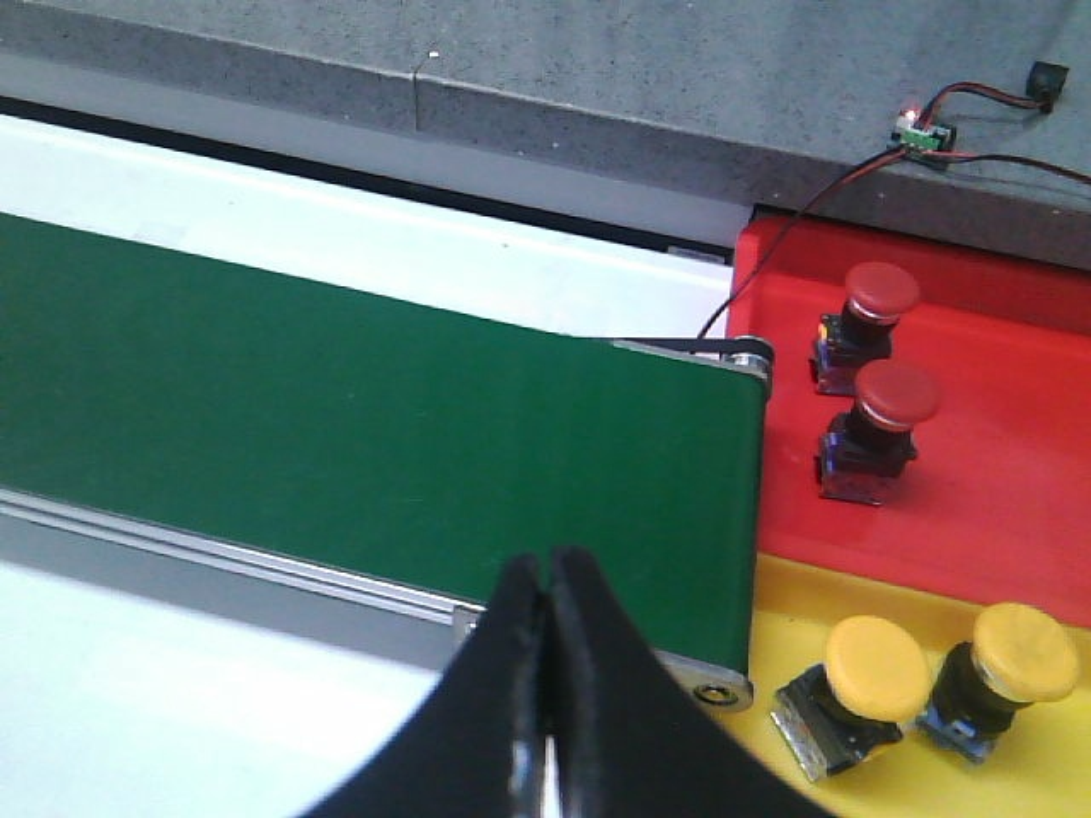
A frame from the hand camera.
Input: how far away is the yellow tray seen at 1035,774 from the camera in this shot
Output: 0.35 m
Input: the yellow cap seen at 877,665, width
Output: 0.04 m
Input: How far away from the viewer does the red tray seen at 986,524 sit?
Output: 0.43 m
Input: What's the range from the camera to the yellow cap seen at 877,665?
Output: 0.30 m
